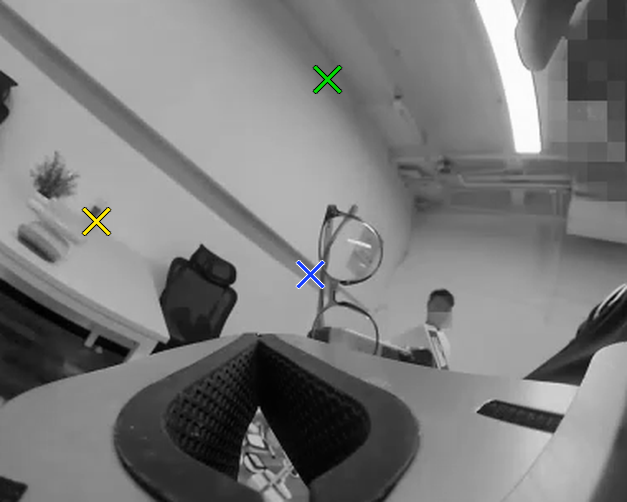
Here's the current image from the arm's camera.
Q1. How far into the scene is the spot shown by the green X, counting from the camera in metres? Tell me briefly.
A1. 2.01 meters.

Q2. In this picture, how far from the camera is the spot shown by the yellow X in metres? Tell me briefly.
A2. Roughly 1.16 meters.

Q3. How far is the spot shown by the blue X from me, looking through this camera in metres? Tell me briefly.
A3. About 2.53 meters.

